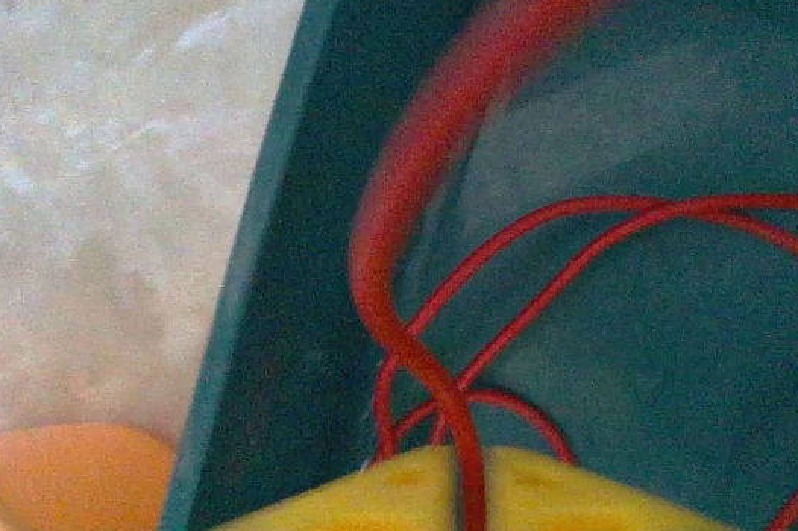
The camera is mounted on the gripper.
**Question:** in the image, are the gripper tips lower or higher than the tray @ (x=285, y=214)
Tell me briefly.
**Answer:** In the image, the gripper tips appear lower than the tray @ (x=285, y=214).

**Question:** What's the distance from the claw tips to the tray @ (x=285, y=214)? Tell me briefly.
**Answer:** approx 54 mm

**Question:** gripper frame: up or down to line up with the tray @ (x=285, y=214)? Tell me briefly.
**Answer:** You'd move up.

